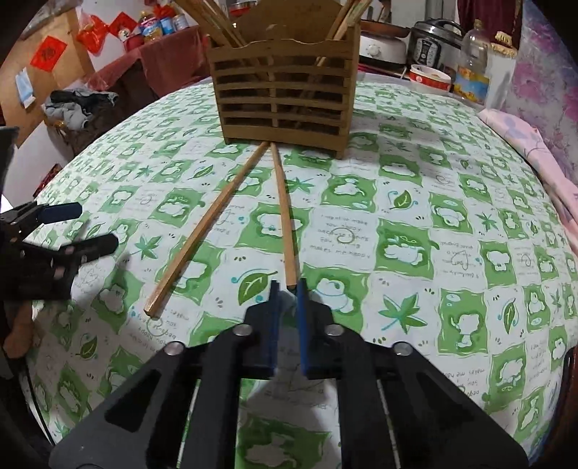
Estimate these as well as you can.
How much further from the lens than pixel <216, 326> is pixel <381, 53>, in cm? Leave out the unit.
42.5
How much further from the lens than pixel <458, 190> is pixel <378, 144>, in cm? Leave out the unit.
5.3
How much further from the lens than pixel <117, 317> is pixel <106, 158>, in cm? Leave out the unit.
16.1
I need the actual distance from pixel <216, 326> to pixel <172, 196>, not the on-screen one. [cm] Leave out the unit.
13.2
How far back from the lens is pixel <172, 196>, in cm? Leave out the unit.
18.7
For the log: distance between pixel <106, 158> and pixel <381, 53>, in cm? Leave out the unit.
84.7
